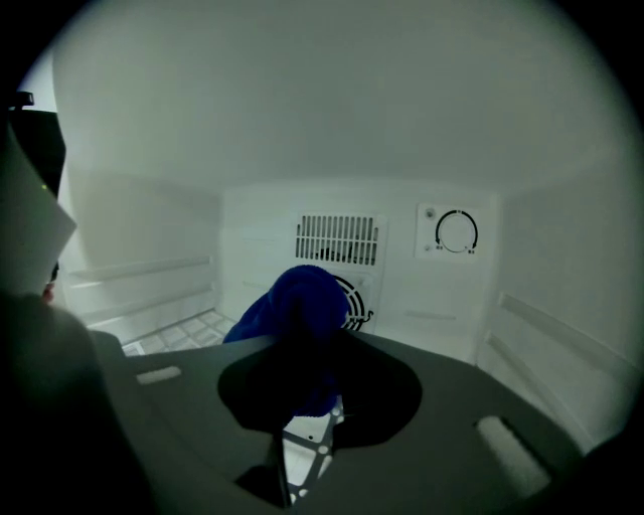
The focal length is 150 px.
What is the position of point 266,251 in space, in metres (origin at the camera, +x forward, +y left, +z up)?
(0.179, 0.071, 0.001)

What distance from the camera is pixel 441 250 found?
123 millimetres

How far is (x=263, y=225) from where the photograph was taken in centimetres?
17.6

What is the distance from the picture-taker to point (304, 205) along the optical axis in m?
0.158

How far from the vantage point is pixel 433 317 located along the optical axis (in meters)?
0.131

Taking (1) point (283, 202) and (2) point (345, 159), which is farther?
(1) point (283, 202)

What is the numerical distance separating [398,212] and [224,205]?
22.2 centimetres

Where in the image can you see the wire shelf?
[172,327]

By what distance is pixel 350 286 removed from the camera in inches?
5.62

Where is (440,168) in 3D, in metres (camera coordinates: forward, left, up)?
(0.104, -0.101, 0.074)

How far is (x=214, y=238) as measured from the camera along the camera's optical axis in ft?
0.632

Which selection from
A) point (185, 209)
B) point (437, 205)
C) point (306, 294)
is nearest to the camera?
point (306, 294)

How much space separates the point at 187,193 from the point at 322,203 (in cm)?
17.1

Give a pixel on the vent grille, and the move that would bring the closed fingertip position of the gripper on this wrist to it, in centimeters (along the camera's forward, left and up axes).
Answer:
(337, 240), offset (4.6, -2.0, 6.5)

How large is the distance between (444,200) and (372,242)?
80 millimetres

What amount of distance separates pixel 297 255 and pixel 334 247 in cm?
4.3

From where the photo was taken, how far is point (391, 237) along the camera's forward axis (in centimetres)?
13.7

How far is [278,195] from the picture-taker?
0.541 feet
